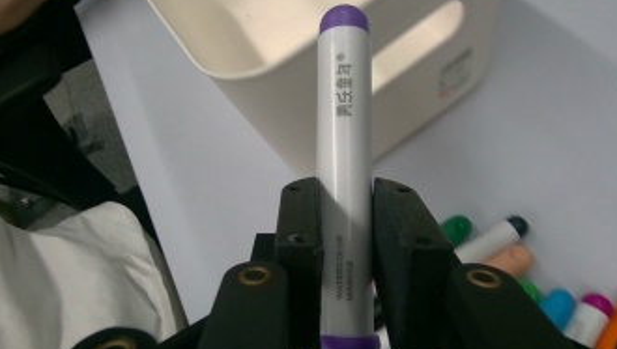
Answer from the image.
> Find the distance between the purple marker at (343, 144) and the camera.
9 cm.
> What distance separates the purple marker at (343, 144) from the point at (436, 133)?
23 cm.
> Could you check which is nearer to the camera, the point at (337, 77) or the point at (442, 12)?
The point at (337, 77).
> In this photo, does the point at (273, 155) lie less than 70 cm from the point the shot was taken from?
Yep.
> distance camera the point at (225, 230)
32 cm.
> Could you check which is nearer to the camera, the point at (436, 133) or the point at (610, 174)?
The point at (610, 174).
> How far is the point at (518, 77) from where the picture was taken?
30 cm.
